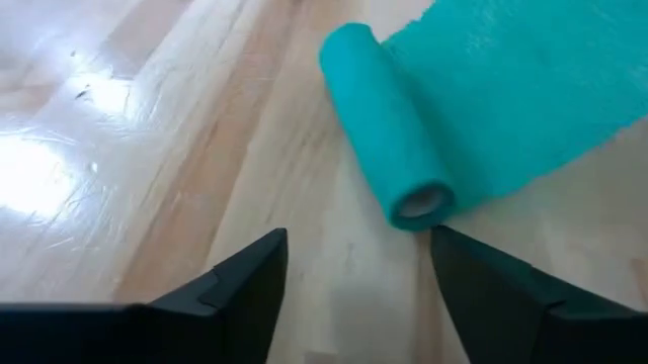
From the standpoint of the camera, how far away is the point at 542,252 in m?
0.120

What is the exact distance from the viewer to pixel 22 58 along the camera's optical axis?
215 millimetres

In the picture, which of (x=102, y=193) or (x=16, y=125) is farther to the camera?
(x=16, y=125)

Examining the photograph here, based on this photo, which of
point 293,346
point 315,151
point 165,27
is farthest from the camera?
point 165,27

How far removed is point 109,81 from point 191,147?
8.4 cm

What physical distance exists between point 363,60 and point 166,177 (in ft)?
0.336

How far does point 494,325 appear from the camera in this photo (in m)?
0.072

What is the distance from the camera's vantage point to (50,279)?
4.99 inches

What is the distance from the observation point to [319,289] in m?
0.118

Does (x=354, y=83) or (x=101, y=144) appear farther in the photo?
(x=101, y=144)

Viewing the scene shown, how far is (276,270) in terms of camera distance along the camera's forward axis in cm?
9.0

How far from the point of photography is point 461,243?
0.293 feet

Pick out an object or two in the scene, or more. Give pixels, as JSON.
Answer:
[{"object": "green bandage", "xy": [476, 111]}]

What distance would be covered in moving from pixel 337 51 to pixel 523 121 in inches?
3.33

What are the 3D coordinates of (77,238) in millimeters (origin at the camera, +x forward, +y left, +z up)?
(136, 104, -22)

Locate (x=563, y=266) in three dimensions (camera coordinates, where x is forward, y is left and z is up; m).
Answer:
(0.117, -0.085, -0.029)

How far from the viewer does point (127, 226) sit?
5.41 inches

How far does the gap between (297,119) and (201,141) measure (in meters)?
0.048
